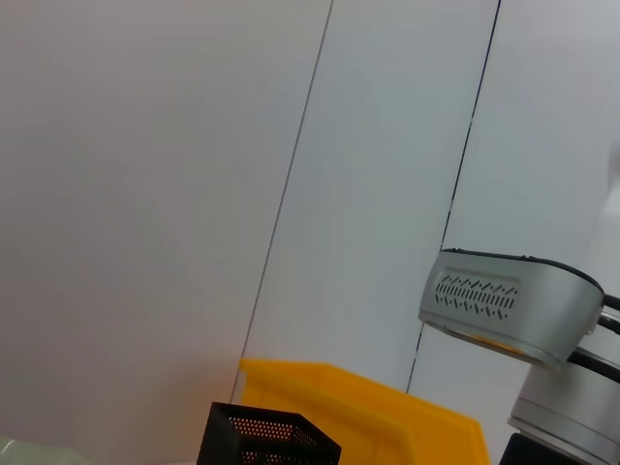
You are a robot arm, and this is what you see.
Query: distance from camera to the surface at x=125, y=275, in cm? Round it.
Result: 52
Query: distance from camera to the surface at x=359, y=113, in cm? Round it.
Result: 75
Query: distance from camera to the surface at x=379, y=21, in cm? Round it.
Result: 75
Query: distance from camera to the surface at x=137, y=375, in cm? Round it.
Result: 54
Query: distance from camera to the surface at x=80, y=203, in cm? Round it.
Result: 48
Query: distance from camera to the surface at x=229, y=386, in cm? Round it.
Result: 64
